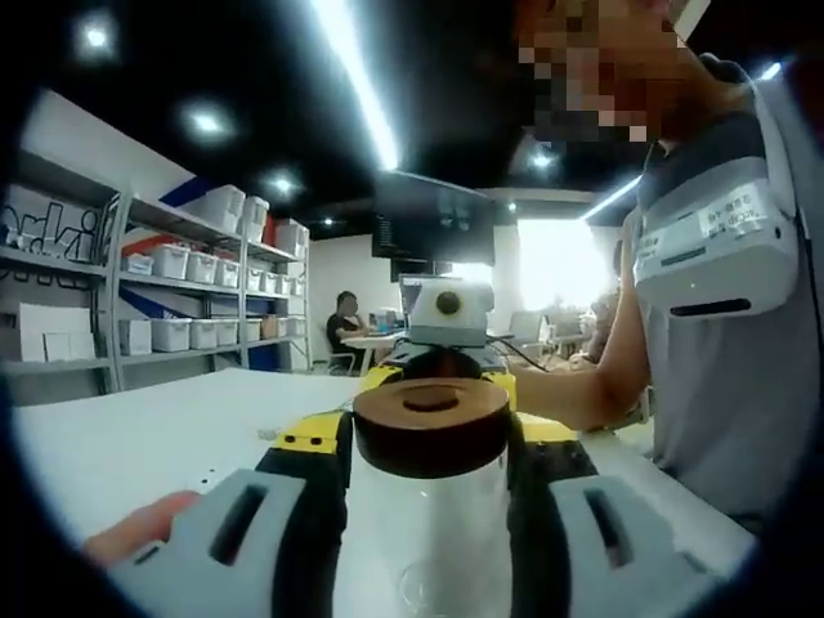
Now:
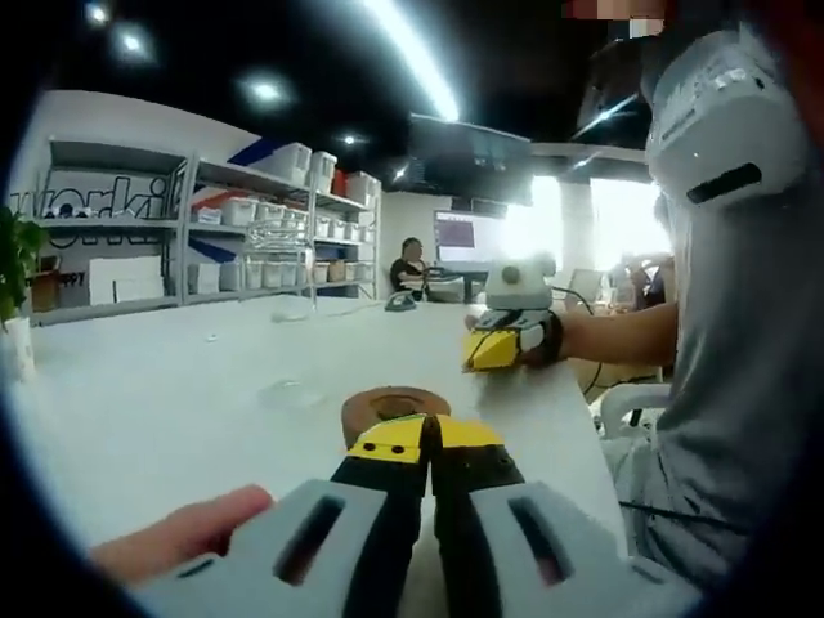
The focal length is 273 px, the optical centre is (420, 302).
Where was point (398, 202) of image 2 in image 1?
[327, 252]
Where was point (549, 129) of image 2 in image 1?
[481, 175]
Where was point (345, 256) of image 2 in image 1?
[275, 311]
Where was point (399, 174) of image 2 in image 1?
[328, 222]
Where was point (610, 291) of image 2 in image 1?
[548, 328]
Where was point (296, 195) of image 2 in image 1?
[226, 243]
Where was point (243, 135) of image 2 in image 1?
[177, 172]
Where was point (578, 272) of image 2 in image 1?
[516, 315]
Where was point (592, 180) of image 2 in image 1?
[519, 222]
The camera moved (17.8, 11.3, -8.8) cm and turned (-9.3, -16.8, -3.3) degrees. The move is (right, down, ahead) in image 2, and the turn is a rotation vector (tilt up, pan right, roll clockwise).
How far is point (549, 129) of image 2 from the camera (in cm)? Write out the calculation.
In image 1: (481, 175)
Lens distortion: too large to triangulate
Depth ≈ 289.1 cm
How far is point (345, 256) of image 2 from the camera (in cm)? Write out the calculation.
In image 1: (275, 311)
Lens distortion: too large to triangulate
Depth ≈ 367.9 cm
